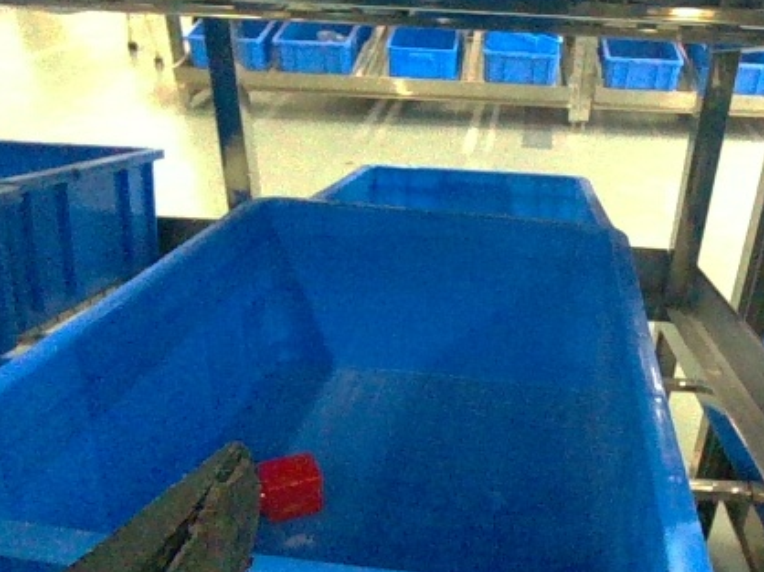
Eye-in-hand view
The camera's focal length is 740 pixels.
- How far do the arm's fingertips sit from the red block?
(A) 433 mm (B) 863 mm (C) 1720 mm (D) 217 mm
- (A) 433 mm
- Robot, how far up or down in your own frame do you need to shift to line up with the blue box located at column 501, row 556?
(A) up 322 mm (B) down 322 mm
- (B) down 322 mm
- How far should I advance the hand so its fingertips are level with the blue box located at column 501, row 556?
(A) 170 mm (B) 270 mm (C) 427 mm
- (B) 270 mm
